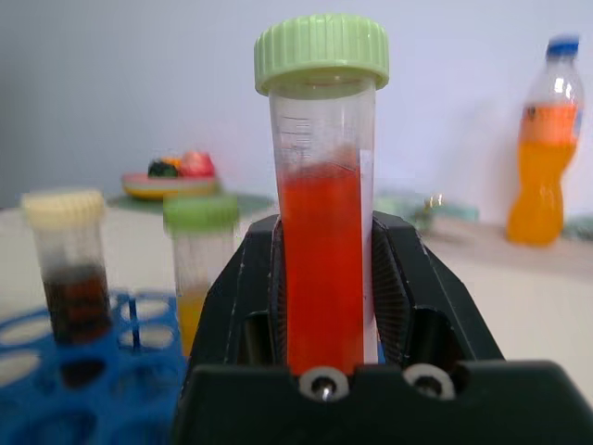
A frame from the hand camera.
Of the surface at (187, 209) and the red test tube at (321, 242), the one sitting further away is the surface at (187, 209).
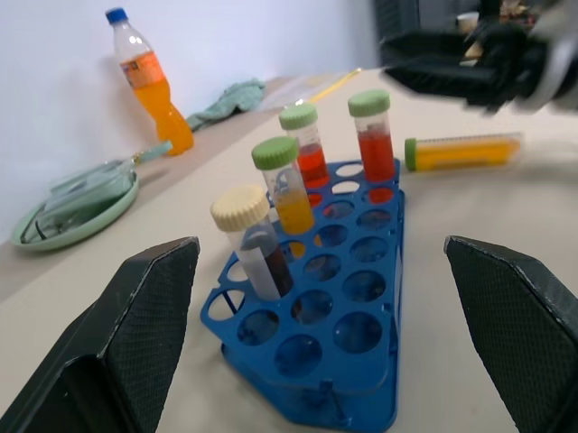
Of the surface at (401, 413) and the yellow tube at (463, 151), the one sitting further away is the yellow tube at (463, 151).
